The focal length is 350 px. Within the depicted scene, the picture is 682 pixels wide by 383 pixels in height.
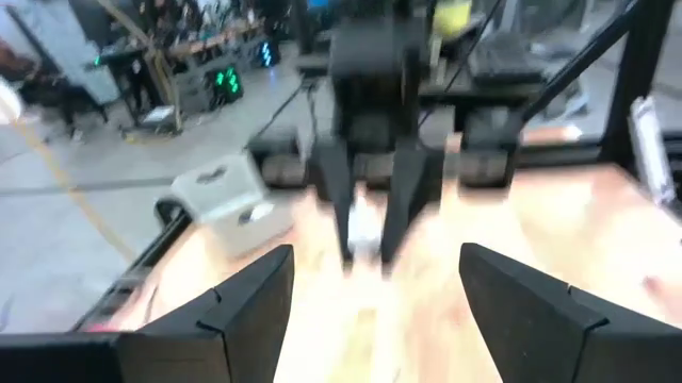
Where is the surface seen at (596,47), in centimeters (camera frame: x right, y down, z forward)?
(35.1, -20.6, 47.5)

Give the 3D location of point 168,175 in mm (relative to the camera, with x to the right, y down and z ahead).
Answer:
(-1567, -182, 3079)

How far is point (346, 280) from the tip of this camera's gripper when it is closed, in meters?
0.338

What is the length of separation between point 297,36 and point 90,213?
2.554 meters

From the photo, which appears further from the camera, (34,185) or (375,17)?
(34,185)

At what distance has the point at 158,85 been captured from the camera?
13.817ft

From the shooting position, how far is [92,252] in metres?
2.216

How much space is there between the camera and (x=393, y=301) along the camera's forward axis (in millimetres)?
393

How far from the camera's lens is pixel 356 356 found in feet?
1.125

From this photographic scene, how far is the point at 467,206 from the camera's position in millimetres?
522

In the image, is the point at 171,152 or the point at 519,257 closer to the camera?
the point at 519,257

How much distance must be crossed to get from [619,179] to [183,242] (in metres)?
0.694

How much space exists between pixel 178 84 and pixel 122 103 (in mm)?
780

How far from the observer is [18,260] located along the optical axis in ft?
7.524

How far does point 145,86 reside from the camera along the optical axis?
4.212 metres

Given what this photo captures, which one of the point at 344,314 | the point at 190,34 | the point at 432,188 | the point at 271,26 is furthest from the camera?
the point at 271,26

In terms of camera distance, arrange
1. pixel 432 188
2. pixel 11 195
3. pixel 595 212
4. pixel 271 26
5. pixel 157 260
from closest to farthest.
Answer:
pixel 432 188 < pixel 595 212 < pixel 157 260 < pixel 11 195 < pixel 271 26

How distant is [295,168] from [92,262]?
2453 millimetres

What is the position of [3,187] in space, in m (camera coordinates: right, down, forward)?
(-3.483, -0.077, 3.505)

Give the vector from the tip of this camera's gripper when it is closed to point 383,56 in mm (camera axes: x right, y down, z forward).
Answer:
(13, -99, 90)

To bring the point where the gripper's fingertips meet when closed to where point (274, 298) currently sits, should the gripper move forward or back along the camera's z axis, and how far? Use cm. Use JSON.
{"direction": "back", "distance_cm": 2.5}

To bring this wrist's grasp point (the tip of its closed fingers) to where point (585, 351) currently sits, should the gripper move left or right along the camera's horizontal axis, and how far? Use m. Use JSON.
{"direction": "right", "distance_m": 0.031}

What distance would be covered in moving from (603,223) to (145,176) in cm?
347.0

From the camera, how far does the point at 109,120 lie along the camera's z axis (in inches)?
178.21

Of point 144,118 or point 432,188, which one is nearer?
point 432,188

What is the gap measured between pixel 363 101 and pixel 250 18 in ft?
19.571

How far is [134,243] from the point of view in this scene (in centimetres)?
222.0
